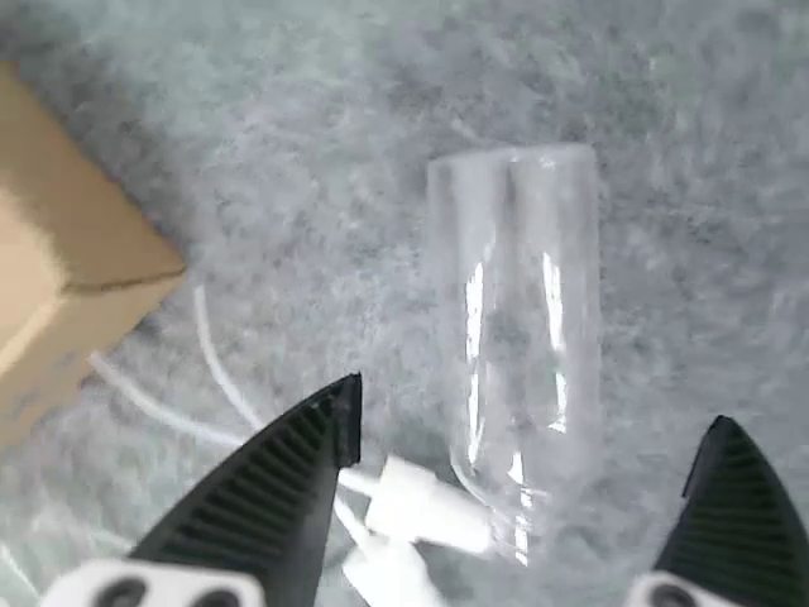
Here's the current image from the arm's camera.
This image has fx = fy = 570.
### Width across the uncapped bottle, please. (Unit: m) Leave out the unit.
0.049

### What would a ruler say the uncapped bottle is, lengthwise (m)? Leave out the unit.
0.132

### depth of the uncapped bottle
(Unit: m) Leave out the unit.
0.176

